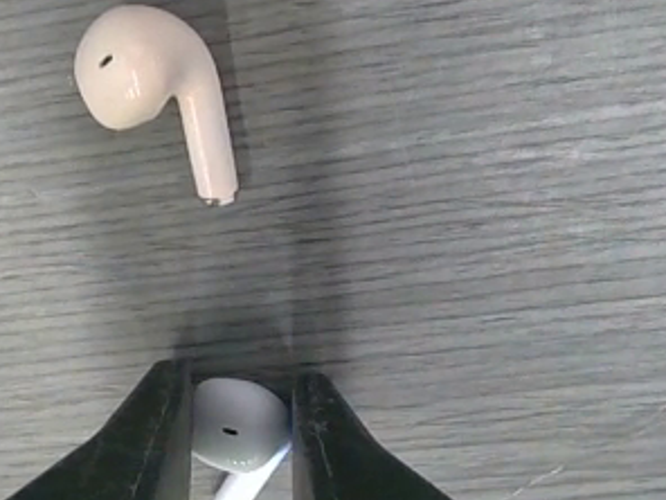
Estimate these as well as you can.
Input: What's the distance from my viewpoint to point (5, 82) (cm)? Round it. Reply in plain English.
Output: In camera coordinates, point (5, 82) has a depth of 13 centimetres.
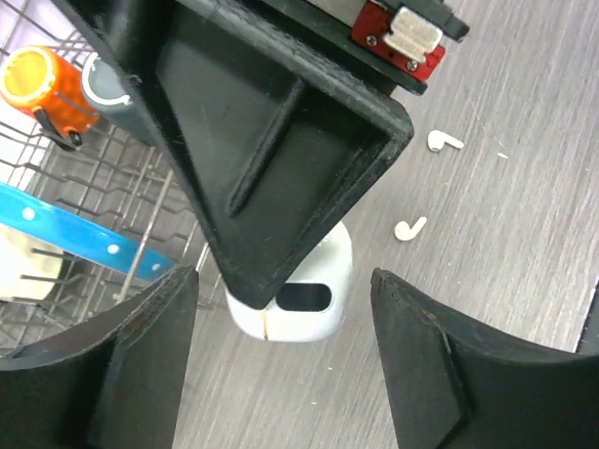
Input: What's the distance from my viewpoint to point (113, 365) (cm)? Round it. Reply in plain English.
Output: In camera coordinates, point (113, 365) has a depth of 8 centimetres.
